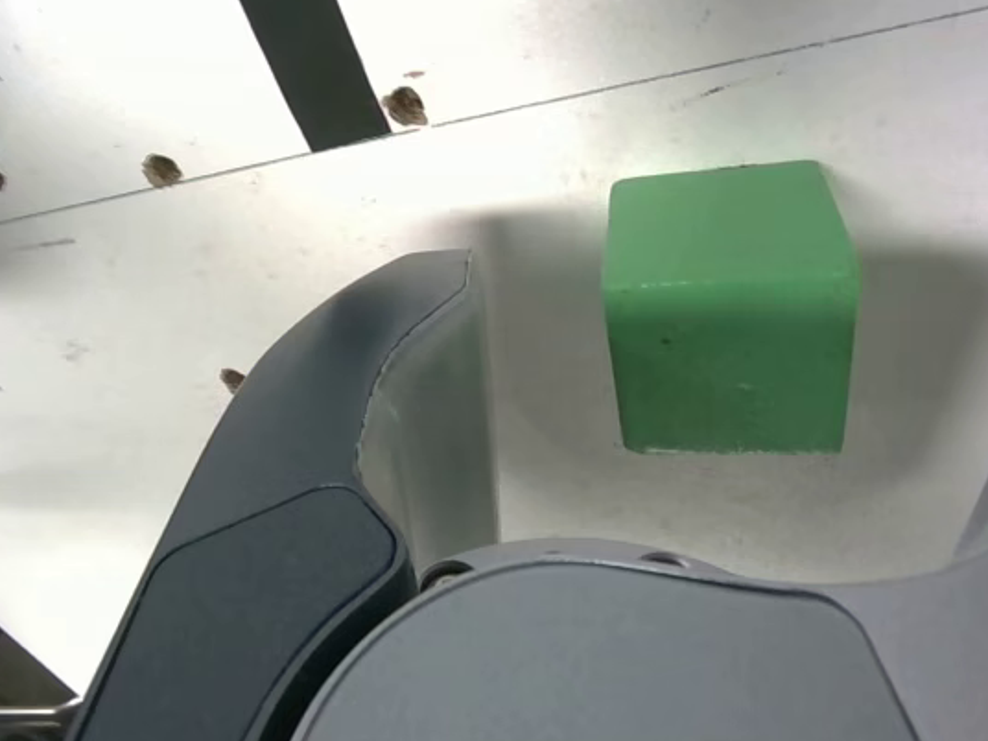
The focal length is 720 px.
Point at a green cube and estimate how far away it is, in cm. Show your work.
Position in the image: (732, 310)
Opposite edges: (603, 307), (858, 307)
Size in the image = 858 - 603 = 255 px
Real size: about 3.7 cm
Depth = focal length * real size / size in the image = 720 * 3.7 / 255 = 10.4 cm
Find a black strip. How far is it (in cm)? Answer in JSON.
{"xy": [286, 10], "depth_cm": 14.1}
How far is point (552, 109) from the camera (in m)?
0.143
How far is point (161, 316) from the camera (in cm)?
20.0
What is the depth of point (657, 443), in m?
0.124
